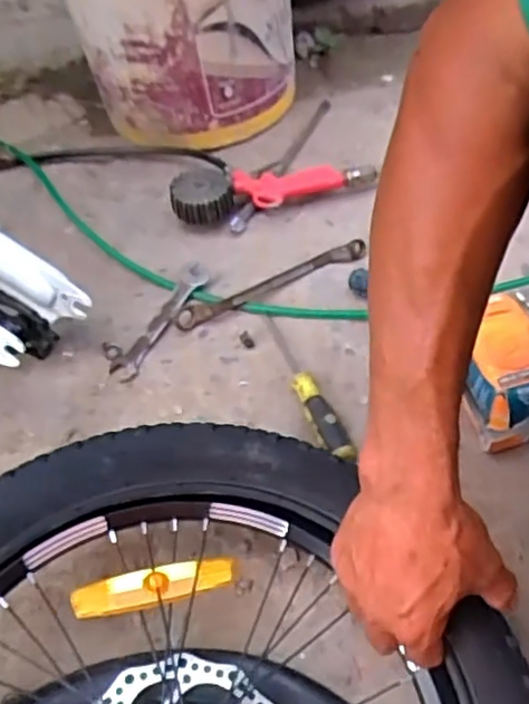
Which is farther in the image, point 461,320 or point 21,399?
point 21,399

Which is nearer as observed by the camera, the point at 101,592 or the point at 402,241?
the point at 402,241

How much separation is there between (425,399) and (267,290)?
40.0 centimetres

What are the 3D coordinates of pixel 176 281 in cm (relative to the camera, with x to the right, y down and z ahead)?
(-9.8, -7.9, 77.1)

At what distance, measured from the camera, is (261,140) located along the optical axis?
91.7cm

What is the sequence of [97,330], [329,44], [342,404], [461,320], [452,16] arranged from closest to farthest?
[452,16] → [461,320] → [342,404] → [97,330] → [329,44]

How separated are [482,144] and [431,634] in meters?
0.276

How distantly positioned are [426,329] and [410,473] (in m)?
0.082

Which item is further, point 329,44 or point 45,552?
point 329,44

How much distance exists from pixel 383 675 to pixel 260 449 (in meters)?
0.194

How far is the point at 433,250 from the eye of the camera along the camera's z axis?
339 mm

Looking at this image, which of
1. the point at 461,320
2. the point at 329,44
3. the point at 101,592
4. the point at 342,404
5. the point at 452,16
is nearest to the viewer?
the point at 452,16

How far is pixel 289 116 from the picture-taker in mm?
931

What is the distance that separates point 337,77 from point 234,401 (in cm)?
58.0

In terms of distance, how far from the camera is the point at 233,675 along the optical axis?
0.490m

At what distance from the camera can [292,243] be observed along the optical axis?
30.96 inches

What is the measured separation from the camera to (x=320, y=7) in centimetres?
110.7

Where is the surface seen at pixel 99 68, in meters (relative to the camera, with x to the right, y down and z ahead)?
(-0.209, -0.362, 0.886)

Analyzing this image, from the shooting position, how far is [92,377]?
70.4 centimetres

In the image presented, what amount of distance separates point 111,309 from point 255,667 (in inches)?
16.42

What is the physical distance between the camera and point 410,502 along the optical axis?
0.374 meters

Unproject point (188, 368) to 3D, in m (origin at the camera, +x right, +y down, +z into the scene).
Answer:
(-0.077, 0.017, 0.698)

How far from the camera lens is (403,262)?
0.347 metres
